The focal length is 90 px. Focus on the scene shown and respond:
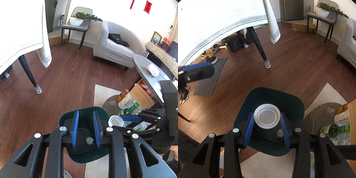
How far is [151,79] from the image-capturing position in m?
0.24

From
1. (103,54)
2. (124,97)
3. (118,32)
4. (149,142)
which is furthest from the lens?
(118,32)

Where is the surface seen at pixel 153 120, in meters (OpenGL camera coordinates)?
(0.147, -0.070, -0.142)

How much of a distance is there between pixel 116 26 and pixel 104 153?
1.71 m

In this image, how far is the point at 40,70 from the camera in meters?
0.84

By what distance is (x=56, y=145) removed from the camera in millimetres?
53

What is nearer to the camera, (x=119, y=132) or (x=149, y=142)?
(x=119, y=132)

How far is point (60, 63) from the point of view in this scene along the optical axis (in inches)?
40.14

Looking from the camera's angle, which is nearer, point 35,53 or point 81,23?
point 35,53

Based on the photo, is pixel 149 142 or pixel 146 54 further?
pixel 146 54

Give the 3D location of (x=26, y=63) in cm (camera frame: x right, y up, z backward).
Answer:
(-38.6, 16.1, -40.8)

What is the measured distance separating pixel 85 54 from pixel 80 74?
560 mm

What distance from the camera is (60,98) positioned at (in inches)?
27.29

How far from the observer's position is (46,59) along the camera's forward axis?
440 millimetres

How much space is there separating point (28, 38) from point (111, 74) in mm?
1060

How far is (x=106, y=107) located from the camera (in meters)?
0.59

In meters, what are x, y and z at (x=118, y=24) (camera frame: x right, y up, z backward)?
(0.549, 1.176, -1.174)

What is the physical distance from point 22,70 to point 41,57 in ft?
2.01

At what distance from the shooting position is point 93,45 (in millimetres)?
1604

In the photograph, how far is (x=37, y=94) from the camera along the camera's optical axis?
2.135 ft

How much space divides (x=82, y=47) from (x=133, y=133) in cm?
171.6

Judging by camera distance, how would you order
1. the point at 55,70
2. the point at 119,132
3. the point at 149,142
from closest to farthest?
the point at 119,132 < the point at 149,142 < the point at 55,70

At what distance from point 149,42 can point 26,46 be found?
79.06 inches
